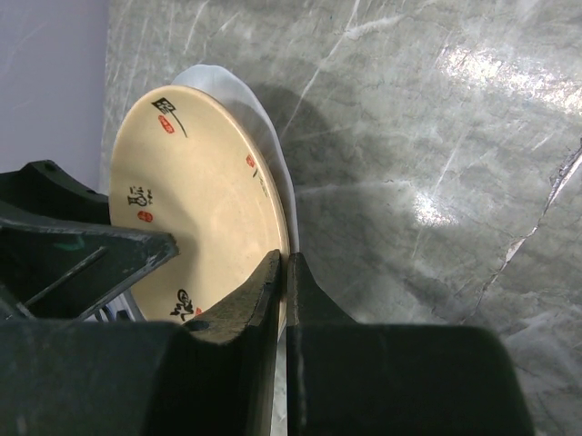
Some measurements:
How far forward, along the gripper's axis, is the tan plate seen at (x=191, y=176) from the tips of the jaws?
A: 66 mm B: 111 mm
A

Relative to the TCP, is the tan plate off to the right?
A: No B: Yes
A

